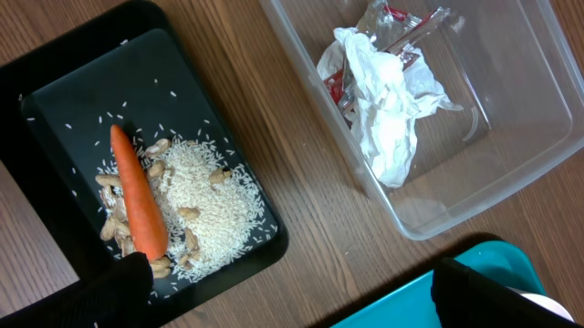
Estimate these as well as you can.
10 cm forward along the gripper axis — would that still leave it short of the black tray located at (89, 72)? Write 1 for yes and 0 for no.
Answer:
1
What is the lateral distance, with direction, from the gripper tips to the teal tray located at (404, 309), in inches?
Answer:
5.0 in right
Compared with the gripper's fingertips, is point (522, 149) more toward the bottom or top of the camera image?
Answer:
top
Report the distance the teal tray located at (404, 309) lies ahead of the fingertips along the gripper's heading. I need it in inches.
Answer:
6.1 in
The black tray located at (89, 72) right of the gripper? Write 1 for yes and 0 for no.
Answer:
0
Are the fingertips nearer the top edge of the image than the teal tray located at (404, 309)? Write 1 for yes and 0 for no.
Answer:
1
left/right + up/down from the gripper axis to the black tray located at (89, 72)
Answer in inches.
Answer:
7.9 in left, 1.1 in up
